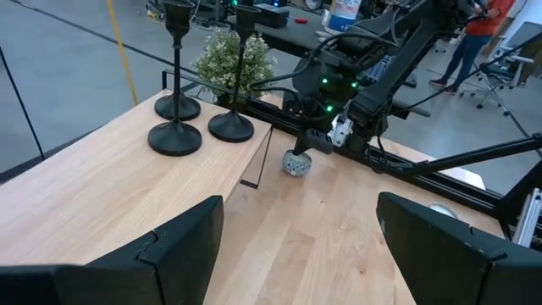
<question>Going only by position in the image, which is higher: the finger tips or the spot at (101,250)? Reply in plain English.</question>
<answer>The finger tips are higher in the image.</answer>
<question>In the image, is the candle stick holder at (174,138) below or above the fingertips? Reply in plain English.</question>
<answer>In the image, the candle stick holder at (174,138) is above the fingertips.</answer>
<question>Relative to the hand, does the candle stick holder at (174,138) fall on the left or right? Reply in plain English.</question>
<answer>Relative to the gripper, the candle stick holder at (174,138) is on the left.</answer>
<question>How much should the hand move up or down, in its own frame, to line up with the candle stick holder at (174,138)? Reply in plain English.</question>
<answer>The TCP, moving up or down in the tool frame to center on the candle stick holder at (174,138), needs to go 4.3 centimetres down.</answer>
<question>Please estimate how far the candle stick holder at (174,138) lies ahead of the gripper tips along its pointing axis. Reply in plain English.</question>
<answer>Only counting the approach direction, the candle stick holder at (174,138) is forward of the fingertip plane by 23.6 centimetres.</answer>
